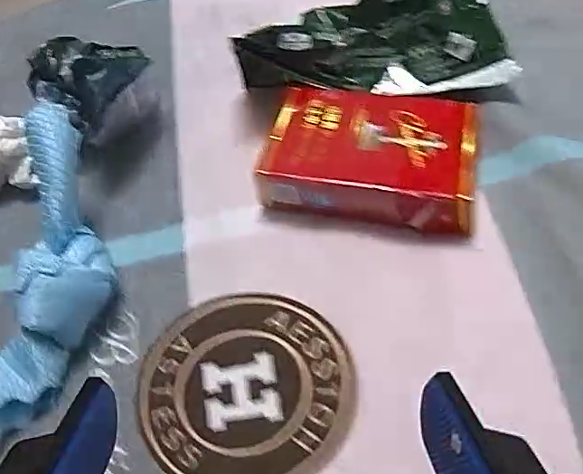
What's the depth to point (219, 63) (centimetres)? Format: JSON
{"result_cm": 30.3}
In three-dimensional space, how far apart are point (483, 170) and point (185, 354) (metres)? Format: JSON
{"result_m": 0.148}
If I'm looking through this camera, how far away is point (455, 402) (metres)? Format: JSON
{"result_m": 0.103}
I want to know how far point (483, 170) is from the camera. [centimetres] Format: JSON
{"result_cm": 23.5}
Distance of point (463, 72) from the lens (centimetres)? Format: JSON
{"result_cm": 25.3}
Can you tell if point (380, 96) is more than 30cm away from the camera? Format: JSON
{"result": false}
